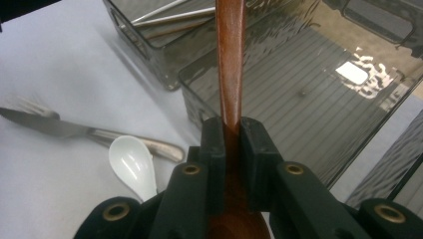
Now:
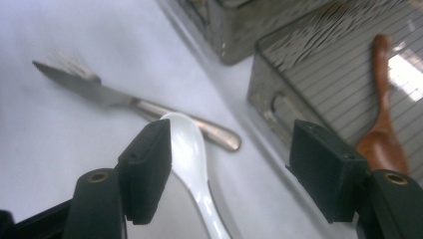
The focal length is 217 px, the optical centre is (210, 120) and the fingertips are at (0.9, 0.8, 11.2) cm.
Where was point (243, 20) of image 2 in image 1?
[174, 55]
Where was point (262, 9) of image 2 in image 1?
[187, 45]
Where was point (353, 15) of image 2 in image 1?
[263, 41]
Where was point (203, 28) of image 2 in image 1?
[146, 62]
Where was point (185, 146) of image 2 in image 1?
[135, 163]
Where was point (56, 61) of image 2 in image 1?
[15, 103]
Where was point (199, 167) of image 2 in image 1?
[148, 178]
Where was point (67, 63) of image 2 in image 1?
[26, 104]
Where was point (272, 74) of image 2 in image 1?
[193, 96]
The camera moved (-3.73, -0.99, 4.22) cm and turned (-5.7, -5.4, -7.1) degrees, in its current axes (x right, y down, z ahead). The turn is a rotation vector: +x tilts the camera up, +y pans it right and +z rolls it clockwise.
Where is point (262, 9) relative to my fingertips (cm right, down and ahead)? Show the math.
In image 1: (187, 45)
Lens distortion: small
Without the rotation = (187, 45) rotated by (5.7, 5.4, 7.1) degrees = (218, 19)
Shift in x = 218 - 262 = -44 px
Pixels from centre = 218 - 210 = 8 px
Depth = (focal length · move right - pixels from centre · move ahead) / shift = (217 · (-3.73) - 8 · 4.22) / (-44) = (-809.41 - 33.76) / (-44) = -843.17 / (-44) = 19.2 cm
Right of the camera = (x - centre x) · depth / focal length = (262 - 210) · 19.2 / 217 = 4.6 cm
Down from the camera = (y - centre y) · depth / focal length = (9 - 120) · 19.2 / 217 = -9.8 cm
From the fingertips = (right, down, depth) - fingertips = (4.6, -9.8, 19.2) - (0.9, 0.8, 11.2) = (3.7, -10.6, 8.0) cm
If I closed now, would that point be between the fingertips? no
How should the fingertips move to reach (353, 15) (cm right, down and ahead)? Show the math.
In image 1: (263, 41)
Lens distortion: small
Without the rotation = (263, 41) rotated by (5.7, 5.4, 7.1) degrees = (300, 22)
Shift in x = 300 - 353 = -53 px
Pixels from centre = 300 - 210 = 90 px
Depth = (focal length · move right - pixels from centre · move ahead) / shift = (217 · (-3.73) - 90 · 4.22) / (-53) = (-809.41 - 379.8) / (-53) = -1189.21 / (-53) = 22.4 cm
Right of the camera ≈ 14.9 cm
Down from the camera ≈ -11.0 cm
From the fingertips = (right, down, depth) - fingertips = (14.9, -11.0, 22.4) - (0.9, 0.8, 11.2) = (14.0, -11.8, 11.2) cm
If I closed now, would that point be between the fingertips? no
